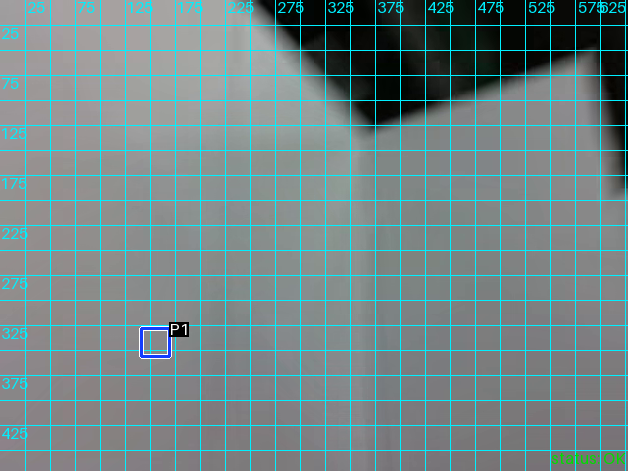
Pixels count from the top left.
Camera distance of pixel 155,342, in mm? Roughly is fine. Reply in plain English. The camera sees pixel 155,342 at a depth of 426 mm.
